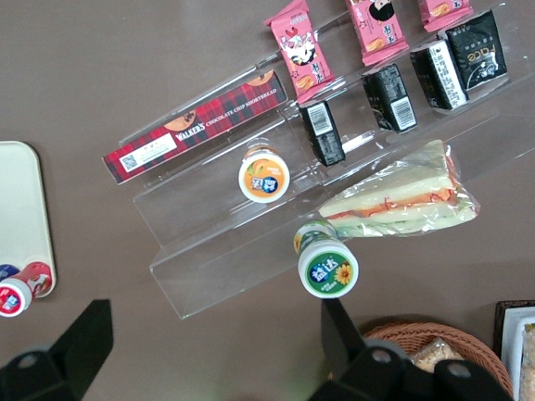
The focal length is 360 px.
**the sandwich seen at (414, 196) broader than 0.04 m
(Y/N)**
Y

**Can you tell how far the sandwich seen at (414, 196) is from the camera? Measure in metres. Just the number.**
0.315

